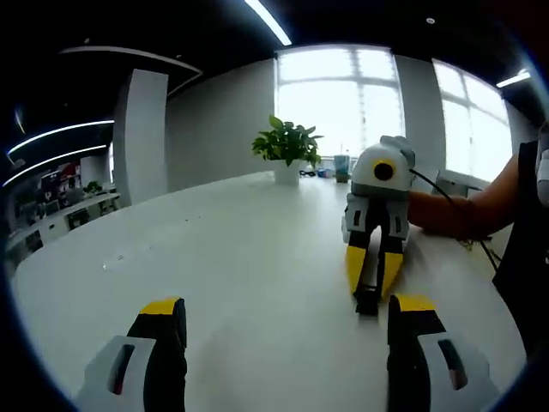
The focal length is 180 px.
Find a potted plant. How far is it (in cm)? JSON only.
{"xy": [288, 145], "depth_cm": 83.9}
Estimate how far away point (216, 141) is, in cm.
261.9
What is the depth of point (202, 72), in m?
2.156
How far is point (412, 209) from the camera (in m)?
0.281
